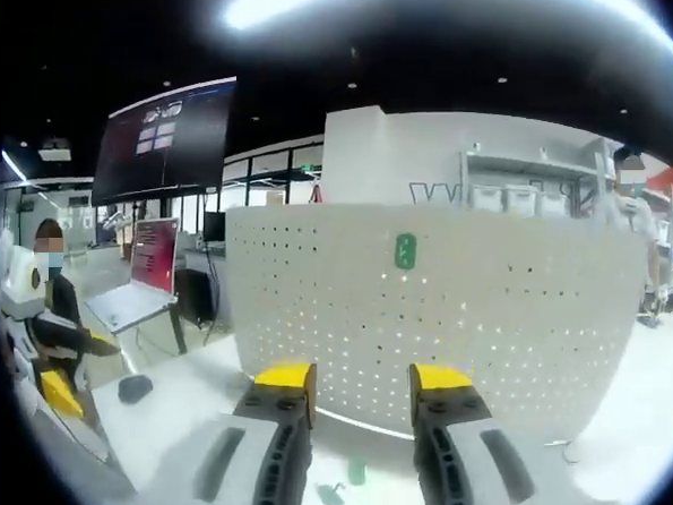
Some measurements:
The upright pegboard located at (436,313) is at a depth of 27 cm.
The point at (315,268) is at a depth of 34 cm.
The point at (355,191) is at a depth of 284 cm.
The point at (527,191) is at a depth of 152 cm.
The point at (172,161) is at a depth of 52 cm.
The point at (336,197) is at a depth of 294 cm.
